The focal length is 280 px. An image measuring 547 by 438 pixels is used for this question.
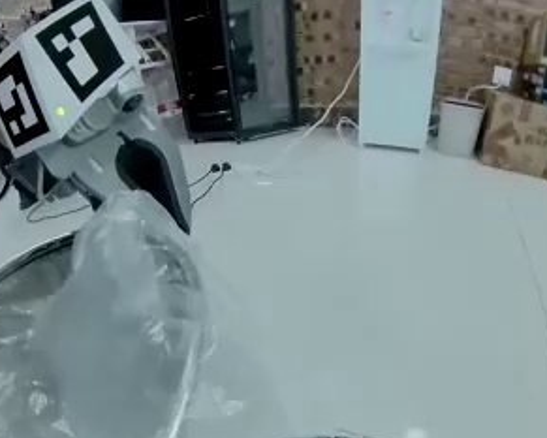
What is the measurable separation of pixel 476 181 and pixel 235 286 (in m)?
0.922

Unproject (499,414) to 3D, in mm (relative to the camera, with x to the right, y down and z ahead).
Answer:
(302, 251, 242)

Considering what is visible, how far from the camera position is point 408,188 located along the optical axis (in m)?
0.873

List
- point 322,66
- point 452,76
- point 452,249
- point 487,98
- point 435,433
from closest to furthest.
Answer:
1. point 435,433
2. point 452,249
3. point 487,98
4. point 452,76
5. point 322,66

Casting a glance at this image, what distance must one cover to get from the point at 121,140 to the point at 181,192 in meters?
0.068

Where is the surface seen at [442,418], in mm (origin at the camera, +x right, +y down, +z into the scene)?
(217, 254, 264)

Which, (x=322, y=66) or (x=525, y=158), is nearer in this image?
(x=525, y=158)

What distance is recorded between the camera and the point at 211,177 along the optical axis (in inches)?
46.15

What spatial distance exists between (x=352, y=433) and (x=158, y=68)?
2057 mm

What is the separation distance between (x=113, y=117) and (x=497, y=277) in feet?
2.180

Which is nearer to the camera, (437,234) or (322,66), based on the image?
(437,234)

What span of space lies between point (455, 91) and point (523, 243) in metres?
1.107

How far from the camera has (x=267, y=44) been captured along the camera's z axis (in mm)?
1503

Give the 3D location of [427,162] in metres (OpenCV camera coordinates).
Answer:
(0.616, -0.260, 1.085)

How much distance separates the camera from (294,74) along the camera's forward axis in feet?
5.282

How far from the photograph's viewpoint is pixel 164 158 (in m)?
0.255

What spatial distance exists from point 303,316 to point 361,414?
0.203m

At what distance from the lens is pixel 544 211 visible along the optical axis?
690mm

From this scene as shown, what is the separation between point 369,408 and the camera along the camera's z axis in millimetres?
303

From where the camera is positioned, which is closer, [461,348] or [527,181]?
[461,348]

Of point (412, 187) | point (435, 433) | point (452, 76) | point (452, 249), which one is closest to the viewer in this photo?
point (435, 433)

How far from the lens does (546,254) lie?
0.509 m

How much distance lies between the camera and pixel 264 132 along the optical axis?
1.640 meters
